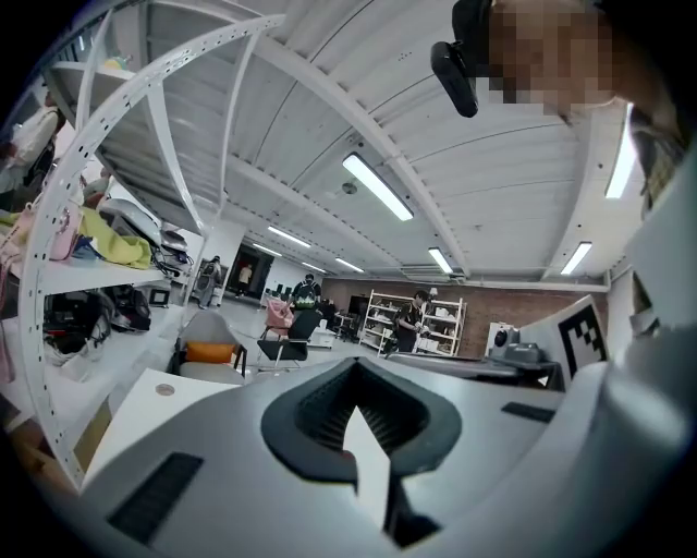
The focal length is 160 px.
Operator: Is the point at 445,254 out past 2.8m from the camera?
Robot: Yes
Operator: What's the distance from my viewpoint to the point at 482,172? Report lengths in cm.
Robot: I'd estimate 140cm.
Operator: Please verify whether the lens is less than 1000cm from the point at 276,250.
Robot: Yes
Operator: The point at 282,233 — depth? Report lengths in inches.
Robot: It's roughly 156in from the lens.
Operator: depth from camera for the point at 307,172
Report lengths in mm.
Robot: The camera is 2254mm from the point at 307,172.
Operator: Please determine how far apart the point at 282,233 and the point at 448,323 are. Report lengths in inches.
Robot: Roughly 190in.
